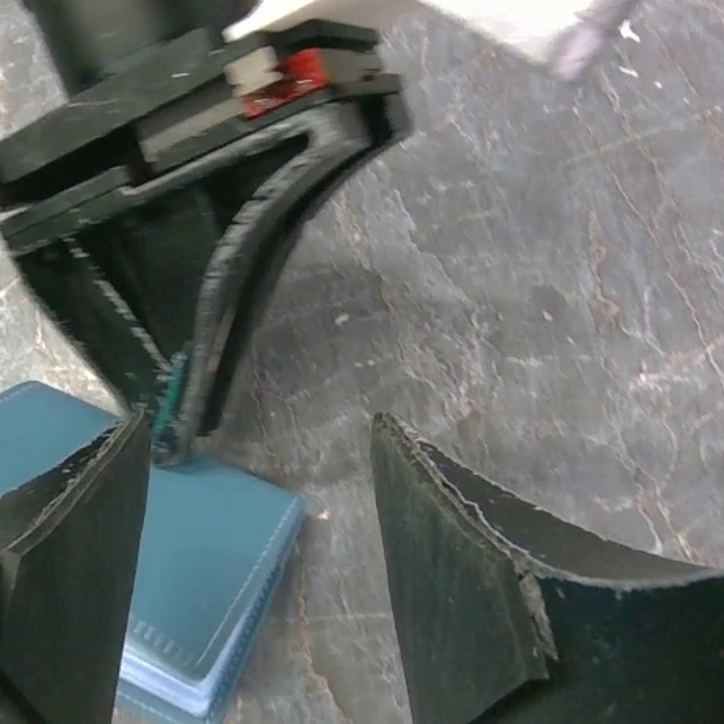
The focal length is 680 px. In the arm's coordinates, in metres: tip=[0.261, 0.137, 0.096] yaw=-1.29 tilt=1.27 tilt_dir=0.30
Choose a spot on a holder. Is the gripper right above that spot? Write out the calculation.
Holder: at (224, 560)
Where the gripper would land: (278, 486)
Gap right in the picture ≈ -0.015 m
Gap up in the picture ≈ -0.024 m
Picture right, in the arm's axes = (cos(yaw), sin(yaw)) = (cos(-1.29), sin(-1.29)) = (0.277, -0.961)
Picture up, in the arm's axes = (-sin(yaw), cos(yaw)) = (0.961, 0.277)
Move = gap right × picture right + gap up × picture up = -0.015 × (0.277, -0.961) + (-0.024) × (0.961, 0.277) = (-0.027, 0.008) m
New position = tip + move = (0.261, 0.137) + (-0.027, 0.008) = (0.234, 0.145) m
Length of the move = √((-0.027)² + 0.008²) = 0.028 m
Lined up (within 0.02 m)? 0.028 ≥ 0.02, so no
